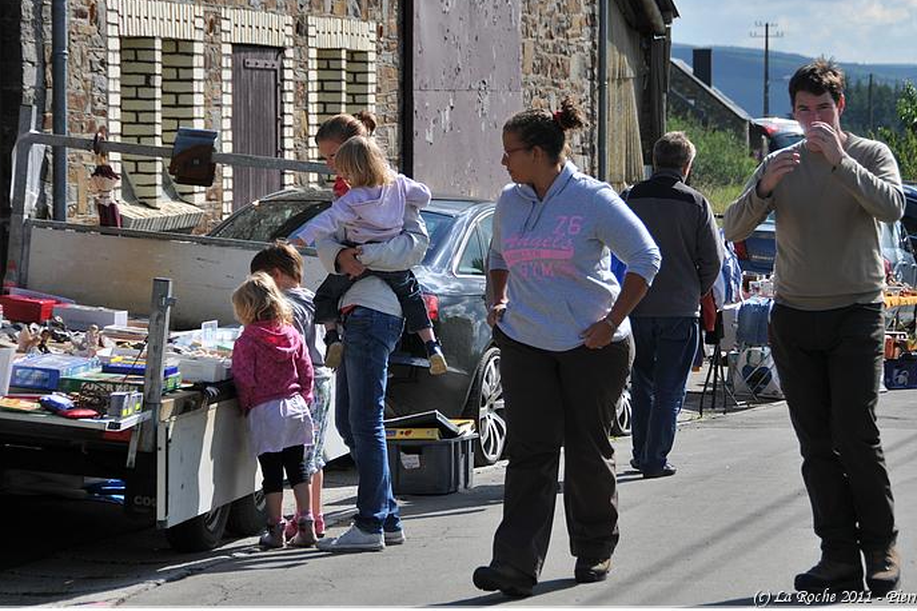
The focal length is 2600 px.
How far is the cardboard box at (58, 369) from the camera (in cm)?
1122.2
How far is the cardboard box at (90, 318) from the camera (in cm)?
1350.3
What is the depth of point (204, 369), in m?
11.172
